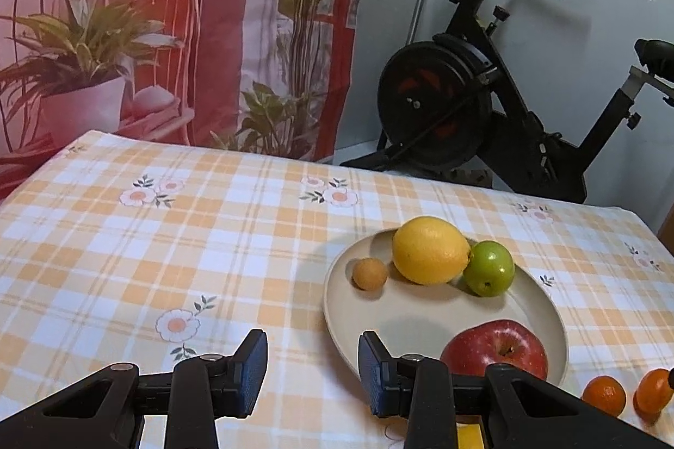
Q1. Any idea how wide the yellow lemon at (x=428, y=249) is? (Unit: cm)
A1. Approx. 6.2 centimetres.

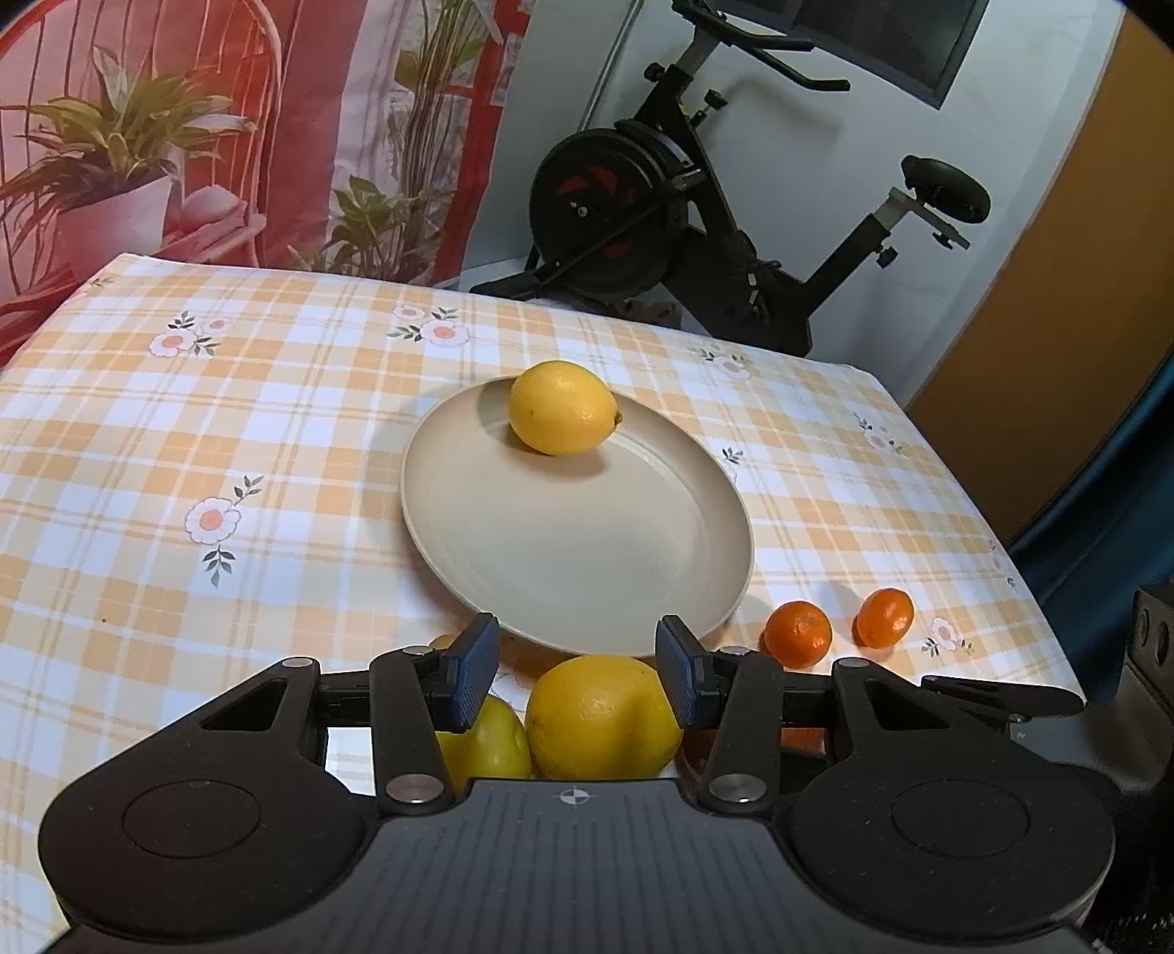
Q2. Any idea how wide the large yellow lemon at (x=560, y=409) is? (Unit: cm)
A2. Approx. 5.7 centimetres.

